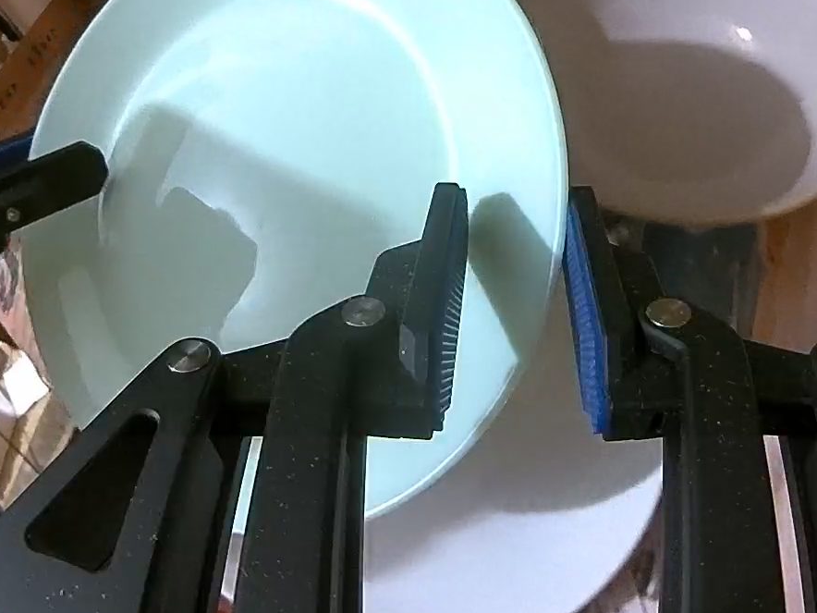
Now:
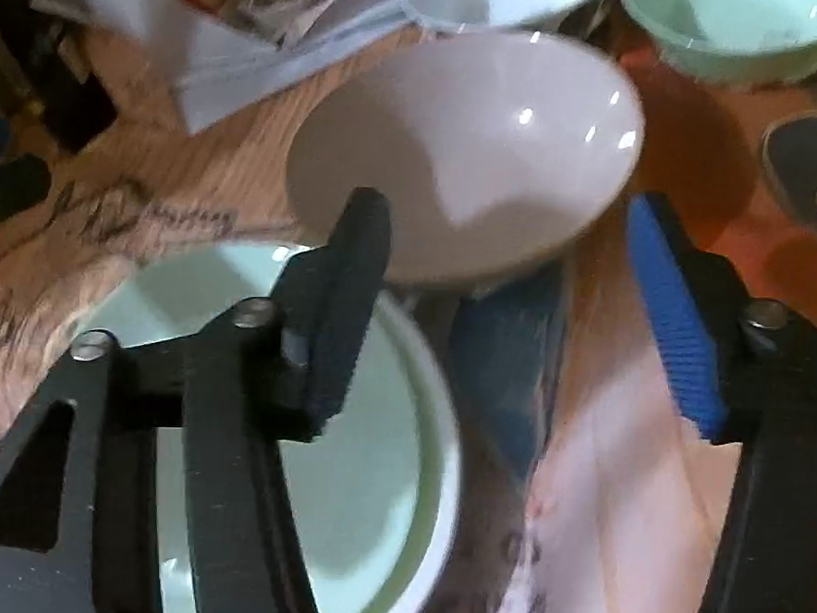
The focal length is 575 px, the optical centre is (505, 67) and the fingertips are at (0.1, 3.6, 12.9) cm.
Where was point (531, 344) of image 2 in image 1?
[723, 286]
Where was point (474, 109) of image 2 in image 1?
[673, 9]
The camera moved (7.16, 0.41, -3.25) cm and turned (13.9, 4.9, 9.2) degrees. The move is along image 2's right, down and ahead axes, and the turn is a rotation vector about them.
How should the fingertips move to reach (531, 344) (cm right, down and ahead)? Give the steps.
Match in image 1: (723, 286)
Lens distortion: too large to triangulate
Estimated depth ≈ 21.0 cm
Right of the camera ≈ 1.1 cm
Down from the camera ≈ 11.0 cm
Offset = (right, down, depth) - fingertips = (1.1, 11.0, 21.0) - (0.1, 3.6, 12.9) = (1.0, 7.4, 8.1) cm
Between the fingers? no
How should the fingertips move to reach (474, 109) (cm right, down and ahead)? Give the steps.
Match in image 1: (673, 9)
Lens distortion: small
Without the rotation = (673, 9) rotated by (-13.9, -4.9, -9.2) degrees = (621, 127)
Shift in x = 621 - 474 = 147 px
Pixels from centre = 621 - 505 = 116 px
Depth = (focal length · move right - pixels from centre · move ahead) / shift = (575 · 7.16 - 116 · (-3.25)) / 147 = (4117 - (-377)) / 147 = 4494 / 147 = 30.6 cm
Right of the camera = (x - centre x) · depth / focal length = (474 - 505) · 30.6 / 575 = -1.6 cm
Down from the camera = (y - centre y) · depth / focal length = (109 - 67) · 30.6 / 575 = 2.2 cm
Offset = (right, down, depth) - fingertips = (-1.6, 2.2, 30.6) - (0.1, 3.6, 12.9) = (-1.7, -1.4, 17.7) cm
Between the fingers? no
